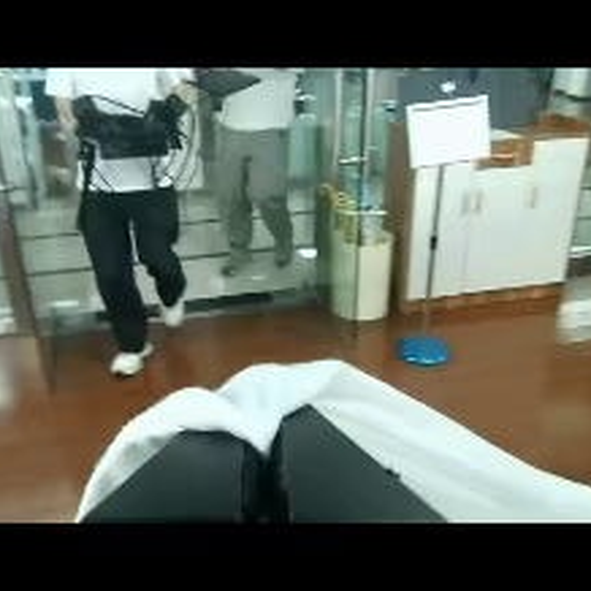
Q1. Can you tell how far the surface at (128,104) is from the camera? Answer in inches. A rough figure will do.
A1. 65 in.

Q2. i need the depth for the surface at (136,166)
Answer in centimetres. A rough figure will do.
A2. 176 cm.

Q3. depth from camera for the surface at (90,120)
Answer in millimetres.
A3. 1570 mm.

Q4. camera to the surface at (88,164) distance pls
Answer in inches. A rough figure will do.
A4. 65 in.

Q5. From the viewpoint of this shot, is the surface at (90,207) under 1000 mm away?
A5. No.

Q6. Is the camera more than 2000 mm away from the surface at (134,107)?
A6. No.

